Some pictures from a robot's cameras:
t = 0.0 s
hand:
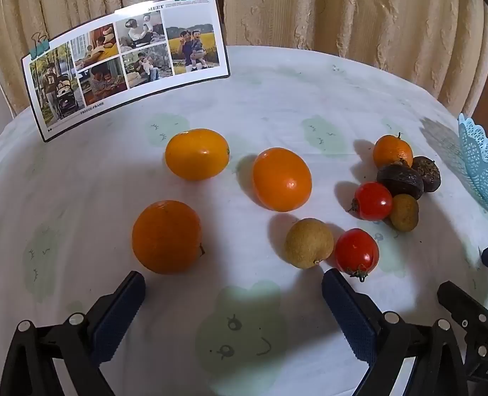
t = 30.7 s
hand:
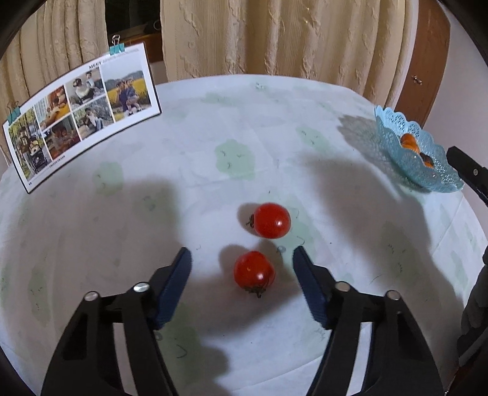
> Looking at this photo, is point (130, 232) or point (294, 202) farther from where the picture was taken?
Point (294, 202).
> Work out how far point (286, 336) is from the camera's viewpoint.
98mm.
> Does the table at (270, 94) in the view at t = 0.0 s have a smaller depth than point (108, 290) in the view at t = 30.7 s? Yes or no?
No.
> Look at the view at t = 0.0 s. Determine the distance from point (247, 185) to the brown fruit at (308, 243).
66mm.
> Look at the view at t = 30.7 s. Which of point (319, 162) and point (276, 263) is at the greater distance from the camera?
Point (319, 162).
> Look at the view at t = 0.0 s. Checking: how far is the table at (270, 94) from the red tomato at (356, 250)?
219mm.
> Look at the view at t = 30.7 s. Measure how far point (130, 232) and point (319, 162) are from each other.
213mm.
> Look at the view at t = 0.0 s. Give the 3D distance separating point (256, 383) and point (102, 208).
151mm.
